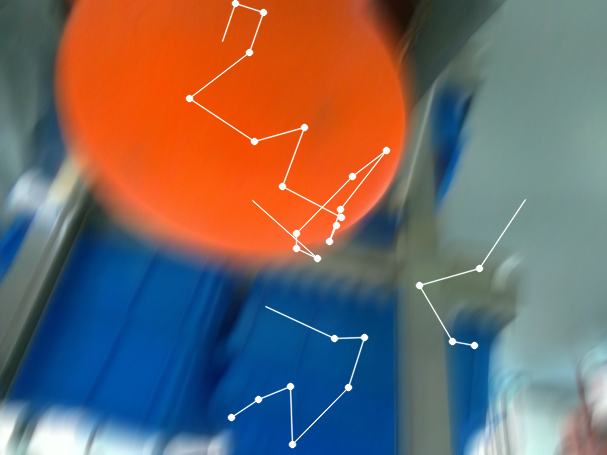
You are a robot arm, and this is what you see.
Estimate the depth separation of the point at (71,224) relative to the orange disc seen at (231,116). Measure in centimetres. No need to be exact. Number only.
68
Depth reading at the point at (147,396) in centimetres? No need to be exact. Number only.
67
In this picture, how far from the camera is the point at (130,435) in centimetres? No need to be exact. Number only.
62
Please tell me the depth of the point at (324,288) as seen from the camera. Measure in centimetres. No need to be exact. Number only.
79
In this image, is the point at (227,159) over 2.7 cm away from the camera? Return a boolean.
True
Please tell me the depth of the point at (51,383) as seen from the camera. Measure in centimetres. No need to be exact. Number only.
67
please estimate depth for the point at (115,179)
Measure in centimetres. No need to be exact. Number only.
7
